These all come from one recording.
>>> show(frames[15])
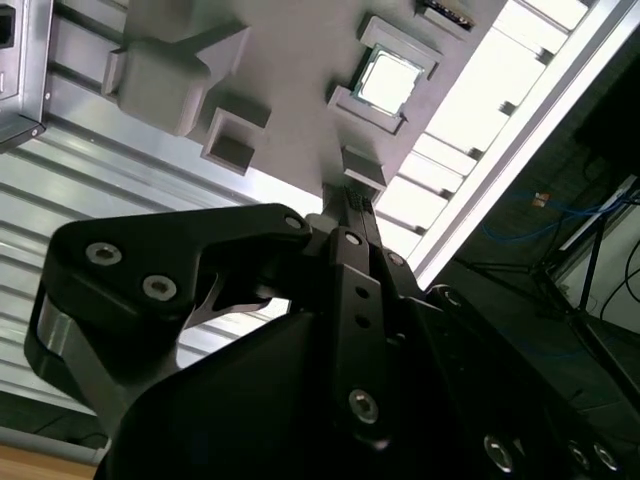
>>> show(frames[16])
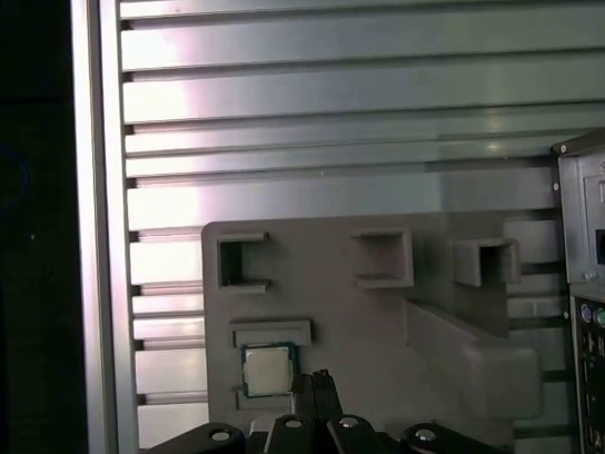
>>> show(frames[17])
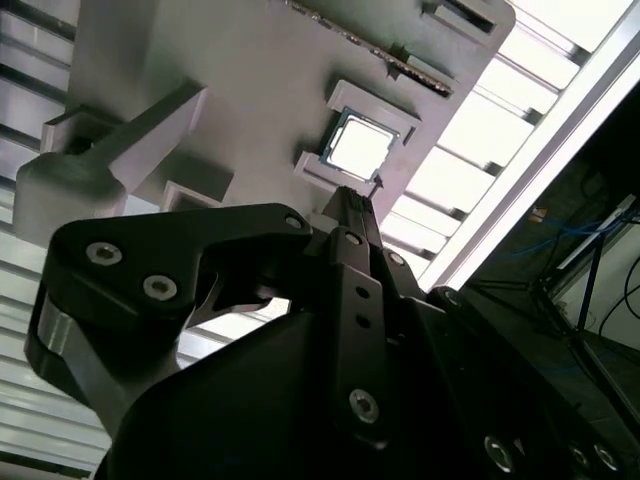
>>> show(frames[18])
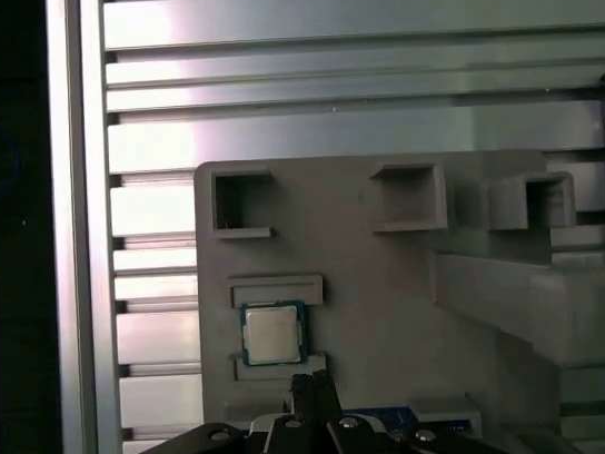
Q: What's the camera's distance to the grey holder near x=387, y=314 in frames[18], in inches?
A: 10.7 in.
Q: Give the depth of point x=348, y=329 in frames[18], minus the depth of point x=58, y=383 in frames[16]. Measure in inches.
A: -35.4 in.
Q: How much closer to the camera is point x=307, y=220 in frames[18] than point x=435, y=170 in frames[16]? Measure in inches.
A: 2.3 in.
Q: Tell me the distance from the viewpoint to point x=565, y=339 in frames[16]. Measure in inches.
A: 12.9 in.
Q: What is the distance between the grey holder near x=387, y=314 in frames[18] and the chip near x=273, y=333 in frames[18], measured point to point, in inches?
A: 2.8 in.
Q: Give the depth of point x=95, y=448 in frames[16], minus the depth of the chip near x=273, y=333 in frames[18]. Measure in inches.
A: 2.4 in.
